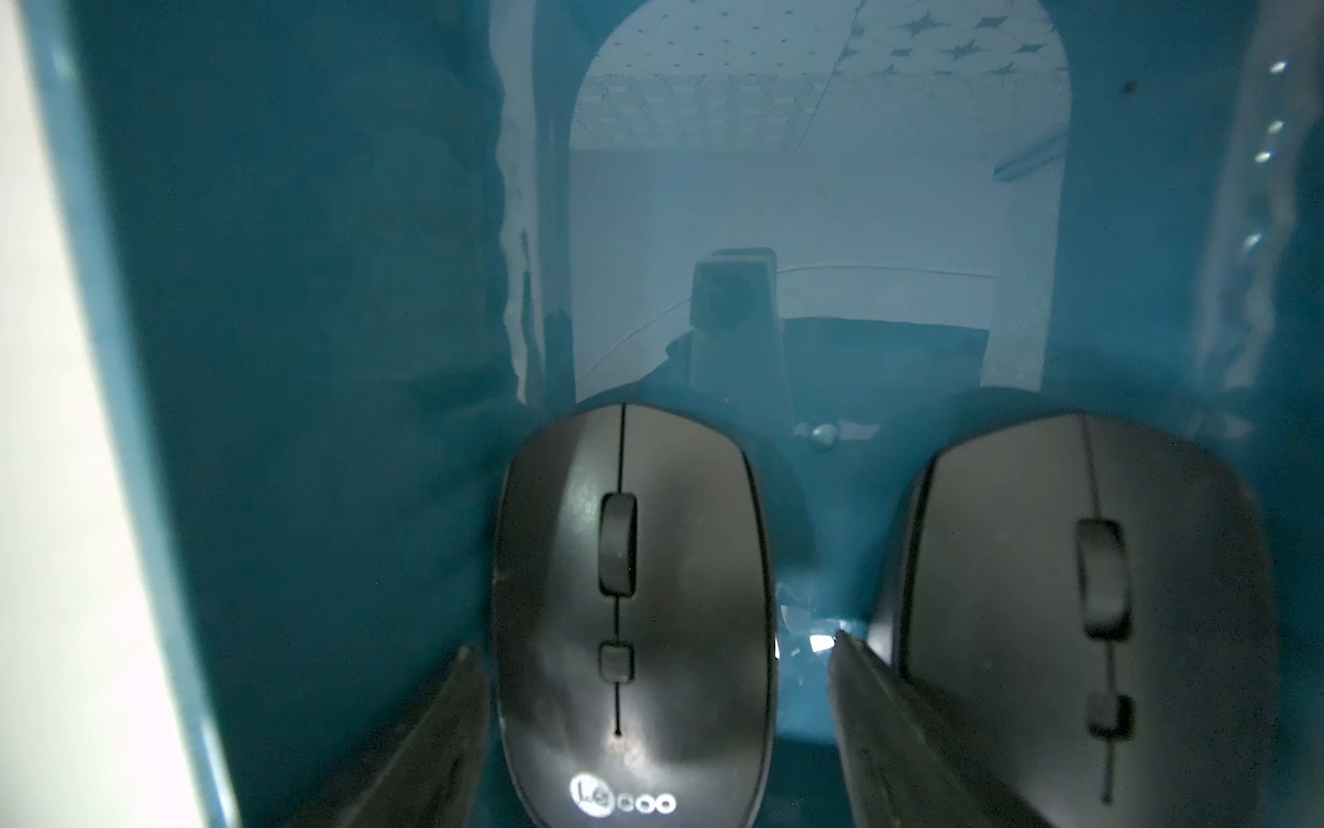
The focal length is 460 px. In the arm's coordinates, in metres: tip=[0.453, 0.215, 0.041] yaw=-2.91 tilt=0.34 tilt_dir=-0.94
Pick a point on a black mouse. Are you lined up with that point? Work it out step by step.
Black mouse: pixel (632, 570)
Where the gripper would land: (657, 670)
Error right in the image: about -0.003 m
Error up in the image: about 0.024 m
Image right, in the arm's axes = (cos(yaw), sin(yaw)) = (cos(-2.91), sin(-2.91)) = (-0.973, -0.230)
Image up, in the arm's axes = (-sin(yaw), cos(yaw)) = (0.230, -0.973)
Move = error right * image right + error up * image up = -0.003 * (-0.973, -0.230) + 0.024 * (0.230, -0.973) = (0.008, -0.023) m
New position = tip + move = (0.453, 0.215) + (0.008, -0.023) = (0.461, 0.192) m
Distance to move = sqrt(0.008^2 + (-0.023)^2) = 0.024 m
Lined up (within 0.02 m)? 0.024 >= 0.02, so no
